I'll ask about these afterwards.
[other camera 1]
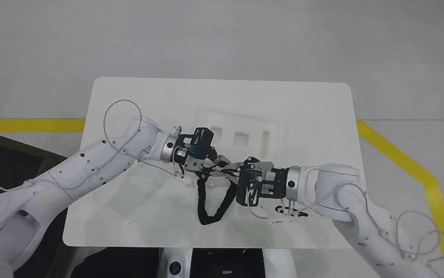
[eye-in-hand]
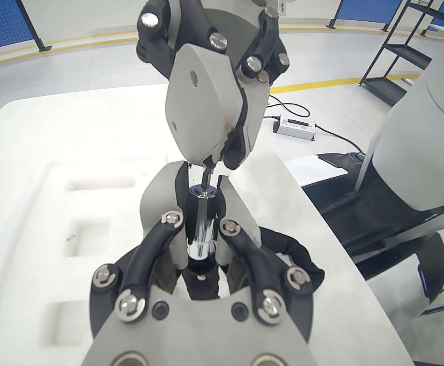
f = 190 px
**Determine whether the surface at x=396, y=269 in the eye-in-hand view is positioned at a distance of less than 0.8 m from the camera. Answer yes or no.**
Yes

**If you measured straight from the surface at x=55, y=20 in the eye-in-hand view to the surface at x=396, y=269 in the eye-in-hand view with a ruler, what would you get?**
3.492 m

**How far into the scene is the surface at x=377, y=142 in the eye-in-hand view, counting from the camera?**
0.431 m

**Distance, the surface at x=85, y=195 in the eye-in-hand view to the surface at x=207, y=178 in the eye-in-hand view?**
0.229 m

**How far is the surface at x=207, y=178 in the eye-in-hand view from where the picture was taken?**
0.112 m

